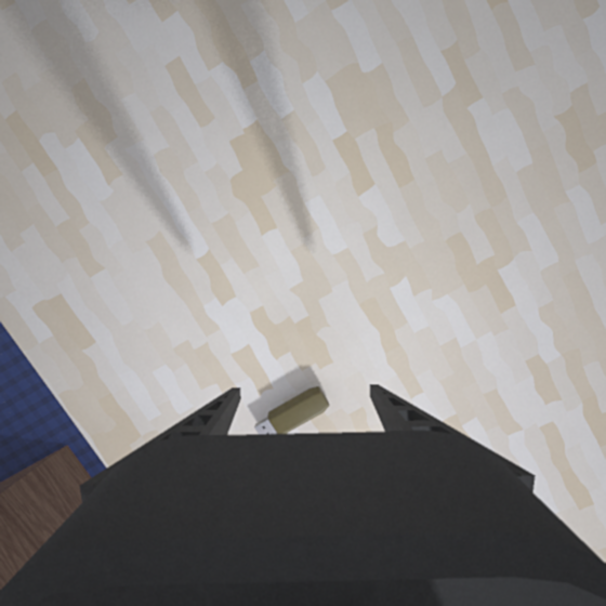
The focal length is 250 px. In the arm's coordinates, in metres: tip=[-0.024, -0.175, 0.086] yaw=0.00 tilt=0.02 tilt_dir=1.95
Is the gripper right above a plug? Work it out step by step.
Plug: pixel (293, 412)
Going straight down, the gripper lands at: (304, 362)
Gap right in the image ≈ -0.008 m
Gap up in the image ≈ -0.030 m
Image right, in the arm's axes = (cos(yaw), sin(yaw)) = (cos(0.00), sin(0.00)) = (1.000, 0.000)
Image up, in the arm's axes = (-sin(yaw), cos(yaw)) = (0.000, 1.000)
Move = gap right × image right + gap up × image up = -0.008 × (1.000, 0.000) + (-0.030) × (0.000, 1.000) = (-0.008, -0.030) m
New position = tip + move = (-0.024, -0.175) + (-0.008, -0.030) = (-0.032, -0.205) m
Distance to move = √((-0.008)² + (-0.030)²) = 0.031 m
Lined up (within 0.02 m)? 0.031 ≥ 0.02, so no
